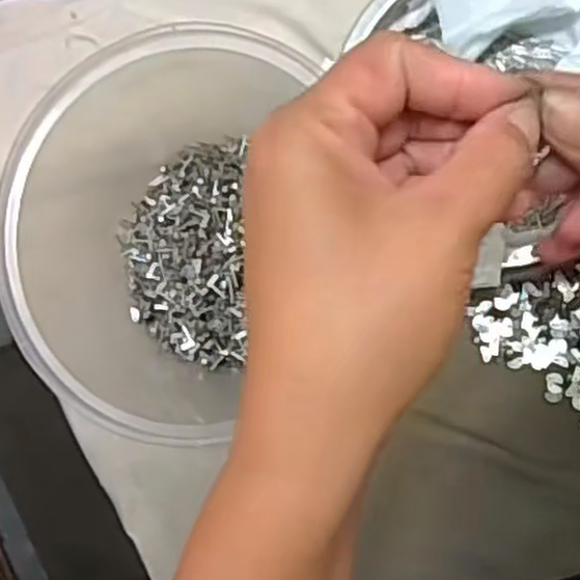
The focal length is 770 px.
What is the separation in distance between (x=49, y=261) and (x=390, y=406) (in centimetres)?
19.0

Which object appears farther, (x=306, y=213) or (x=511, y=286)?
(x=511, y=286)

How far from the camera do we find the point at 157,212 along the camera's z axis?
0.339 m

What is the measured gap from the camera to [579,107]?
20.8cm

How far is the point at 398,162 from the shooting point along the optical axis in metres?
0.232

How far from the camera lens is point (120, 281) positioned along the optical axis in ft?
1.109

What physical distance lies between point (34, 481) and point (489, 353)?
0.270 meters

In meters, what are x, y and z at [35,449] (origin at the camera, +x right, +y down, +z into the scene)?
(-0.144, 0.091, 0.440)

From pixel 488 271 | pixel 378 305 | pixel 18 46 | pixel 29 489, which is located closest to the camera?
pixel 378 305

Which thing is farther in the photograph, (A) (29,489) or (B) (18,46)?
(A) (29,489)

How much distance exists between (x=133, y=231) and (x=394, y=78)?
17.2 cm

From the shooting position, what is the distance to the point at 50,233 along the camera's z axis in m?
0.326

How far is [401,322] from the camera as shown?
0.181 m

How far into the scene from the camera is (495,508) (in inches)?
12.14

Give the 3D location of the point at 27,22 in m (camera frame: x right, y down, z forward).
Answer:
(-0.122, -0.124, 0.372)

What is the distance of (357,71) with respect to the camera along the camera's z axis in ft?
0.650

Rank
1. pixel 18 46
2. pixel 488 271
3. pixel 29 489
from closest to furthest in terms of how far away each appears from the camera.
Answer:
pixel 488 271 → pixel 18 46 → pixel 29 489

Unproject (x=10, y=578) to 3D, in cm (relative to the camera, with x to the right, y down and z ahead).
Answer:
(-12.0, 12.4, 33.0)

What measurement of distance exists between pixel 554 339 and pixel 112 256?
188 millimetres

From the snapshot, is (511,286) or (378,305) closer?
(378,305)

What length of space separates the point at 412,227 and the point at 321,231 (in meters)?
0.022

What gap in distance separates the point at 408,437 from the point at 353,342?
149 mm

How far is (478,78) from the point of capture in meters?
0.208
